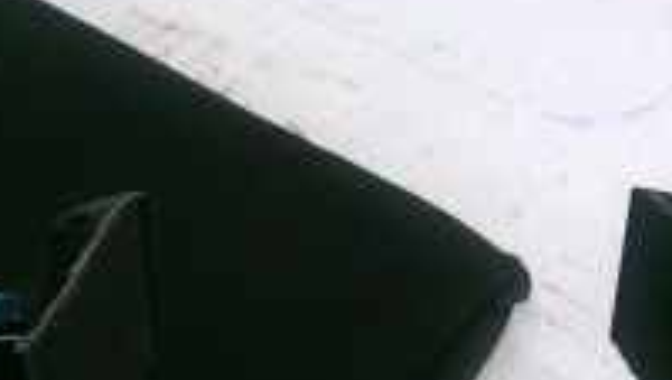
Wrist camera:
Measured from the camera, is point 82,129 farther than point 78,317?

yes

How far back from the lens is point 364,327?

About 16.7cm.

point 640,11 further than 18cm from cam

yes

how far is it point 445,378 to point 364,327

Close to 2.1cm.

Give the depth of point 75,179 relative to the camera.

20.0cm or so.

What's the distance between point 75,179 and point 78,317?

They're about 13.1cm apart.

